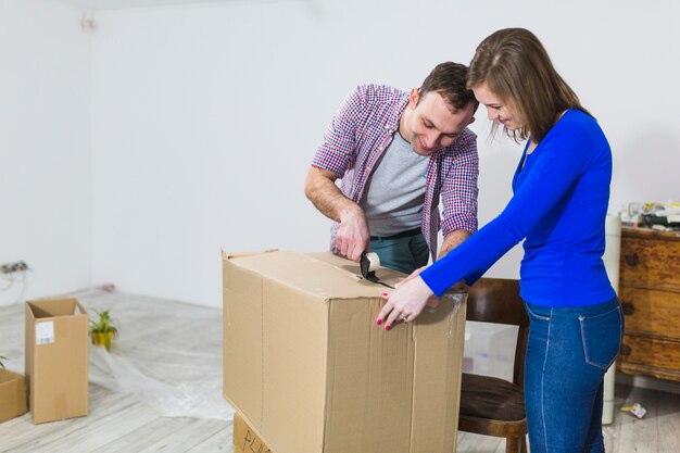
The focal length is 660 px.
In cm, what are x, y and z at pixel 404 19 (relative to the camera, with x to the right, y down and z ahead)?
(34, -110, 352)

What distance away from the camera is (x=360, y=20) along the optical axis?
367 centimetres

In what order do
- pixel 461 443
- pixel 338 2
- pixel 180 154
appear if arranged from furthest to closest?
pixel 180 154 → pixel 338 2 → pixel 461 443

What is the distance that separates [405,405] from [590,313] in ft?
1.24

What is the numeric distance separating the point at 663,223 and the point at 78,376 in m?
2.37

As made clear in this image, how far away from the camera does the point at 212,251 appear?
14.4 ft

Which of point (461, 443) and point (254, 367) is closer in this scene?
point (254, 367)

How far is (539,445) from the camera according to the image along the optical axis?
4.17 ft

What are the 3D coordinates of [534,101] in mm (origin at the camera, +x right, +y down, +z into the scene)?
(347, -222, 1182)

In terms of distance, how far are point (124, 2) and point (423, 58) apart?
216 centimetres

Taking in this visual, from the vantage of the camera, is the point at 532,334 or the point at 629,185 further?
the point at 629,185

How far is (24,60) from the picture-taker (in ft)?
13.9

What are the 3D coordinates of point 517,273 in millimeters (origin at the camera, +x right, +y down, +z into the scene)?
(879, 231, 3285)

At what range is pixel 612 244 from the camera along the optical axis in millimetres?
2553

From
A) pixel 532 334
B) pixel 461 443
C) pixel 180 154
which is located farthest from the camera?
pixel 180 154

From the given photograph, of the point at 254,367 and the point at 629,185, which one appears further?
the point at 629,185

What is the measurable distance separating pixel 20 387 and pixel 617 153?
2727mm

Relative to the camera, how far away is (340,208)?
1629mm

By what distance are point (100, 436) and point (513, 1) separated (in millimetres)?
2636

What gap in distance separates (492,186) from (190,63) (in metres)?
2.17

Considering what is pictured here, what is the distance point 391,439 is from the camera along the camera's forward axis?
1.23 meters

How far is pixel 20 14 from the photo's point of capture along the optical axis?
4180 mm

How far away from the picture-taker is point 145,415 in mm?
2635
